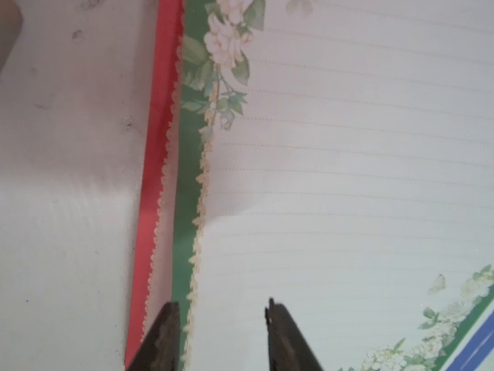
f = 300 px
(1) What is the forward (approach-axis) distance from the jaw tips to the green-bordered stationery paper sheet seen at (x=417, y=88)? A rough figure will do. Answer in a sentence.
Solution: It's 45 mm.
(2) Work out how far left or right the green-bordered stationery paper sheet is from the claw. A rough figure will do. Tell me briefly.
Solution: Looks like 71 mm to the right.
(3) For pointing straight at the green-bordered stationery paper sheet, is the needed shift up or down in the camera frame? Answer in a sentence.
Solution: It's up.
